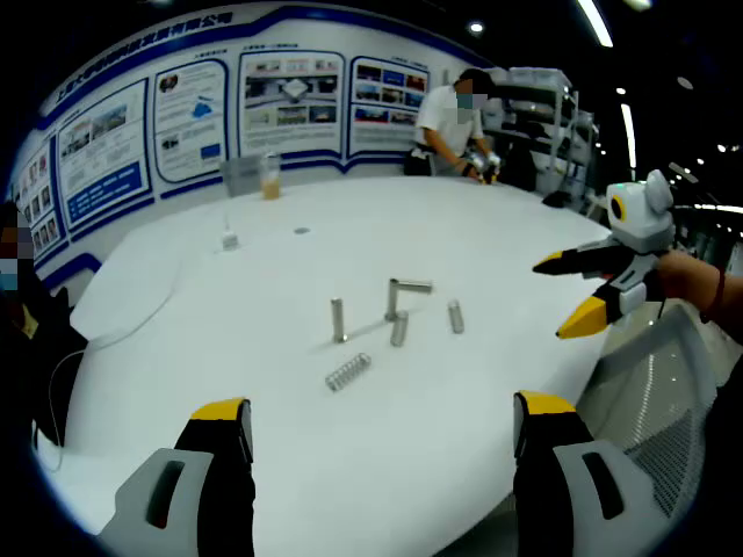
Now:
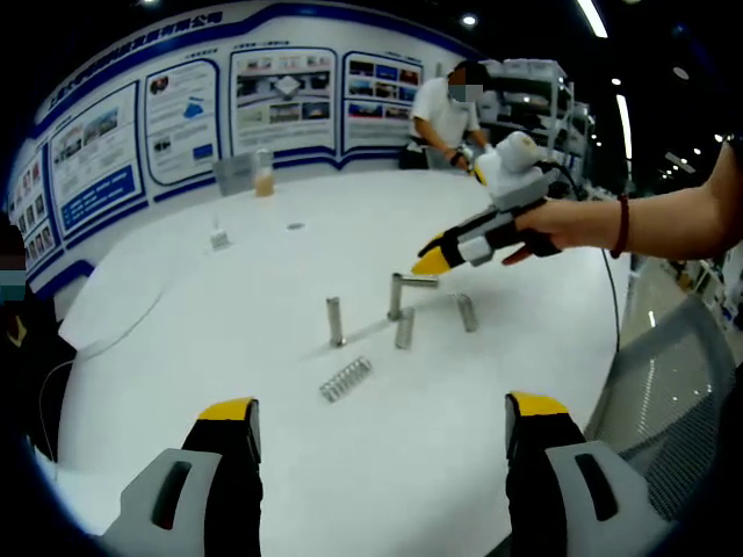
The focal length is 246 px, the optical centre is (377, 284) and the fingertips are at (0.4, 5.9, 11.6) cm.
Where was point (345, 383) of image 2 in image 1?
[346, 376]
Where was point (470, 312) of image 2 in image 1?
[458, 316]
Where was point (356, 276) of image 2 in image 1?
[357, 279]
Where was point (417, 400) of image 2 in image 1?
[409, 392]
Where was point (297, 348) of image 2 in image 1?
[303, 344]
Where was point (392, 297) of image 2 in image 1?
[389, 300]
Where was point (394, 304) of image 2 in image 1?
[390, 307]
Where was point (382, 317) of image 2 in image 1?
[380, 317]
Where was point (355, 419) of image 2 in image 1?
[355, 407]
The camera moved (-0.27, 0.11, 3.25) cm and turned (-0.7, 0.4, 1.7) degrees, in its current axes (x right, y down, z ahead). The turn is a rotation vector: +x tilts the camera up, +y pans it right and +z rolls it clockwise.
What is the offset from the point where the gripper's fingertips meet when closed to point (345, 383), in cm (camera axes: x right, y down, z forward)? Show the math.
Same point in image 1: (346, 376)
Lens distortion: too large to triangulate
Estimated depth ≈ 20.9 cm
Right of the camera ≈ -2.9 cm
Down from the camera ≈ 9.0 cm
From the fingertips = (right, down, depth) − fingertips = (-2.9, 9.0, 20.9) − (0.4, 5.9, 11.6) = (-3.3, 3.1, 9.3) cm
Is that point where the fingertips would close? no
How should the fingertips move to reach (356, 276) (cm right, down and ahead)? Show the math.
Same point in image 1: (357, 279)
Lens distortion: small
Corrected for the turn = (357, 279) rotated by (0.7, -0.4, -1.7) degrees = (355, 277)
Parallax in x = 355 − 356 = -1 px, too small to triangulate
Estimated depth ≈ 35.9 cm
Right of the camera = (x − centre x) × depth / focal length = (356 − 377) × 35.9 / 246 = -3.1 cm
Down from the camera = (y − centre y) × depth / focal length = (276 − 284) × 35.9 / 246 = -1.2 cm
From the fingertips = (right, down, depth) − fingertips = (-3.1, -1.2, 35.9) − (0.4, 5.9, 11.6) = (-3.5, -7.1, 24.3) cm
Is that point where the fingertips would close? no
